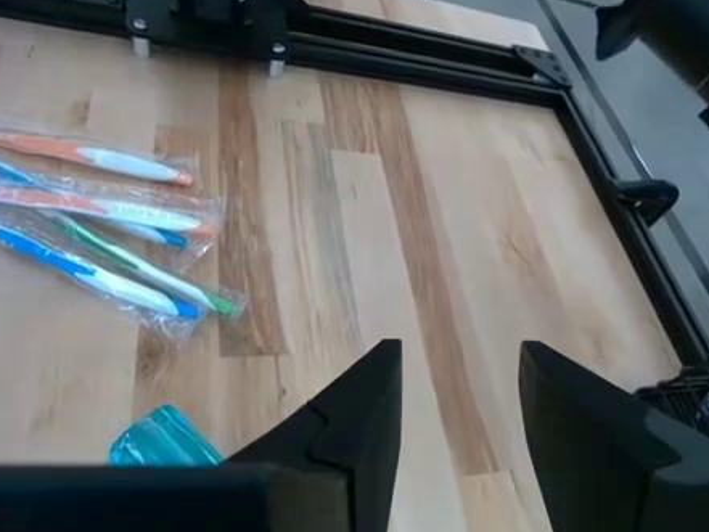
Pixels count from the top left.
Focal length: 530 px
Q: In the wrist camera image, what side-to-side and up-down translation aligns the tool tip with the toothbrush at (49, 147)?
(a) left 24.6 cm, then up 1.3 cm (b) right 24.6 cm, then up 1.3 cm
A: a
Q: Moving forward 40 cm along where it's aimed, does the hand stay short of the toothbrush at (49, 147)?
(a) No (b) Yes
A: a
